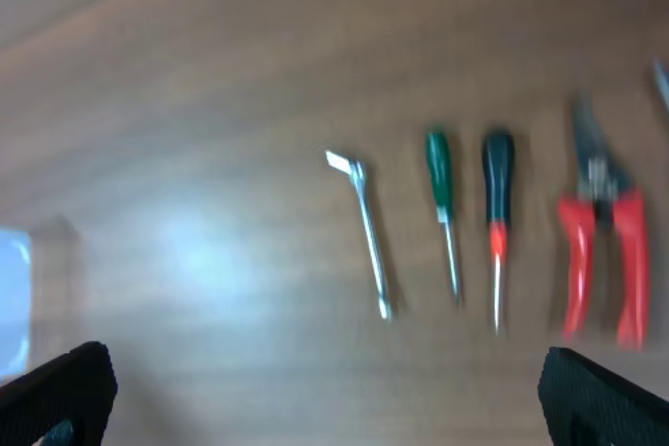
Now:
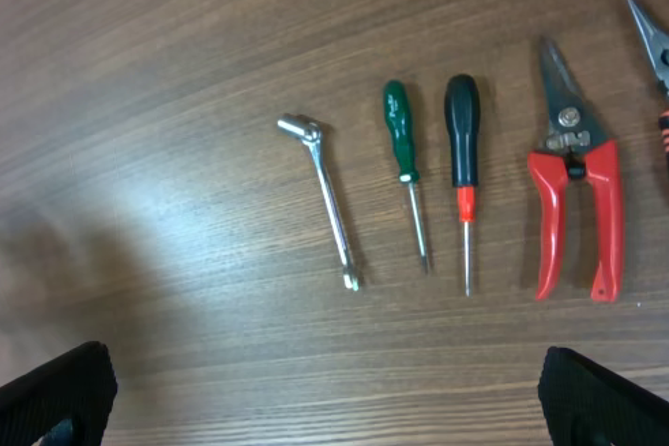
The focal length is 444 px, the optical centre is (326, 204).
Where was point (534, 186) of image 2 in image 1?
[564, 231]
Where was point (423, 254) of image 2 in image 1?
[455, 288]
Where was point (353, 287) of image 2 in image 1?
[387, 315]
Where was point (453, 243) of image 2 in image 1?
[484, 279]
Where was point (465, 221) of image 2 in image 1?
[496, 260]
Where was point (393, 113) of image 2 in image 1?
[434, 158]
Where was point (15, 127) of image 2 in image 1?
[89, 148]
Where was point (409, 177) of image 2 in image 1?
[446, 217]
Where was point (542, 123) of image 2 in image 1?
[573, 175]
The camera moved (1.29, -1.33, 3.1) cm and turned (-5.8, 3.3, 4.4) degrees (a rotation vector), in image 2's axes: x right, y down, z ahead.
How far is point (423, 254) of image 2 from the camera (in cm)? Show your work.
In image 1: (455, 288)
Lens distortion: small
Corrected for the turn = (455, 288) rotated by (5.8, -3.3, -4.4) degrees = (430, 232)
Parallax in y = 232 − 254 = -22 px
Pixels from centre = 232 − 204 = 28 px
Depth = (focal length × move down − pixels from centre × move ahead) ÷ parallax = (444 × (-1.33) − 28 × 3.1) ÷ (-22) = (-590.52 − 86.8) ÷ (-22) = -677.32 ÷ (-22) = 30.8 cm
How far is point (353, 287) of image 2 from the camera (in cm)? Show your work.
In image 1: (387, 315)
Lens distortion: small
Corrected for the turn = (387, 315) rotated by (5.8, -3.3, -4.4) degrees = (367, 264)
Parallax in y = 264 − 287 = -23 px
Pixels from centre = 264 − 204 = 60 px
Depth = (focal length × move down − pixels from centre × move ahead) ÷ parallax = (444 × (-1.33) − 60 × 3.1) ÷ (-23) = (-590.52 − 186) ÷ (-23) = -776.52 ÷ (-23) = 33.8 cm
